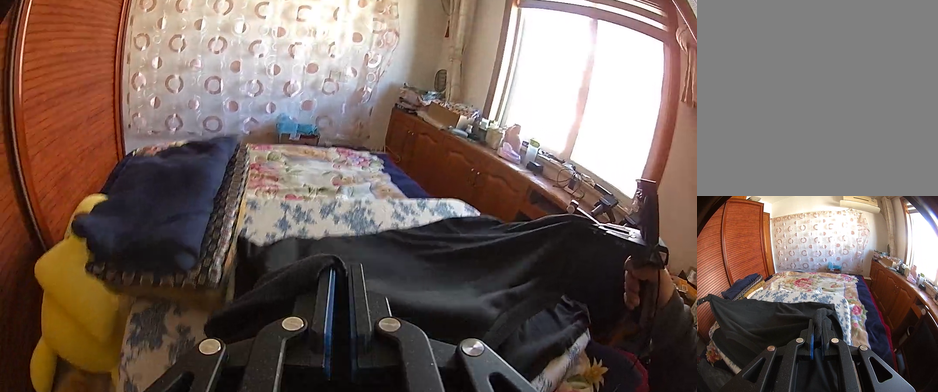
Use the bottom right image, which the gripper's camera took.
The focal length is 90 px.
Is the camera more than 0.6 m away from point (796, 276)? (Y/N)
Y.
Checking: how far is point (823, 277) from my camera right now?
~1.35 m.
Would you say point (887, 246) lies more than 3 m from where the camera is? (Y/N)
N.
Depth-wise, point (839, 245) or point (789, 349): which comes first?
Point (789, 349).
Let me know the depth of point (865, 307).
~0.78 m.
